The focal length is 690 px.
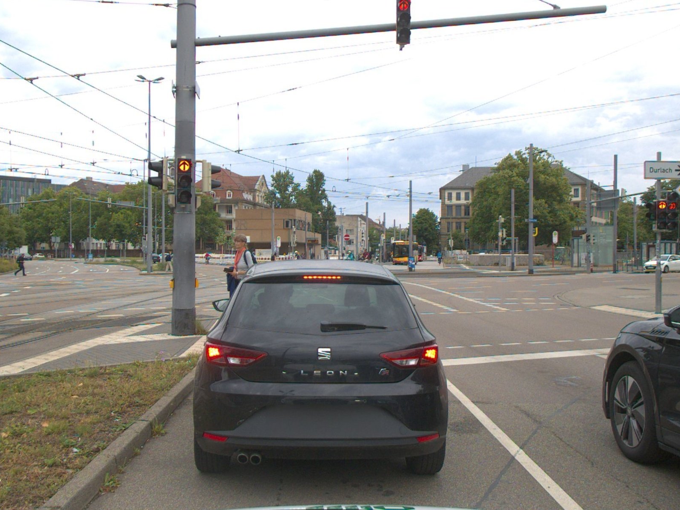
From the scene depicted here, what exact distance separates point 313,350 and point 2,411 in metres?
3.57

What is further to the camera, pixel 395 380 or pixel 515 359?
pixel 515 359

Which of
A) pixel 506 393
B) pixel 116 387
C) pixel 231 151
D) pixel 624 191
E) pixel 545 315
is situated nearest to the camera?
pixel 116 387

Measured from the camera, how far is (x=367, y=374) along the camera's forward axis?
4.16 m

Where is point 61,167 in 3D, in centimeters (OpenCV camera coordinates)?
(-1326, -397, 3231)

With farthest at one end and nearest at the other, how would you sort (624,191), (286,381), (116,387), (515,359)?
(624,191) → (515,359) → (116,387) → (286,381)

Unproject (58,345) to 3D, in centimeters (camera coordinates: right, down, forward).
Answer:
(-481, 148, 1164)

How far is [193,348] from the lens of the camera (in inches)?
431

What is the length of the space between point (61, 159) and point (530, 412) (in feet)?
98.9

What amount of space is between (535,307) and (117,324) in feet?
43.5

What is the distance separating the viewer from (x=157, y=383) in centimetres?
732

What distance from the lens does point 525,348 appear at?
39.0 ft

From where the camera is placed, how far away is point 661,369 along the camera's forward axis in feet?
16.4

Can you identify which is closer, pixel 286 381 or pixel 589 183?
pixel 286 381

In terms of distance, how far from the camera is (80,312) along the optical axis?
19020mm

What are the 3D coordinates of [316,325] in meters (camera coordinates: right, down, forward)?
(-0.14, 0.42, 4.25)

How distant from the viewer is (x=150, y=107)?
173 feet

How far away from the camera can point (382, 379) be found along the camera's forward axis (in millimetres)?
4183

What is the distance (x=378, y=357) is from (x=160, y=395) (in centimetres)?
338

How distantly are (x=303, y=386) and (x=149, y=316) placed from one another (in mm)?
13912

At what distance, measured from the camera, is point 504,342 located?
12.7 m

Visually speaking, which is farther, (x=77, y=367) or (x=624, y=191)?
(x=624, y=191)

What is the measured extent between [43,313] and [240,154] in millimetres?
11492
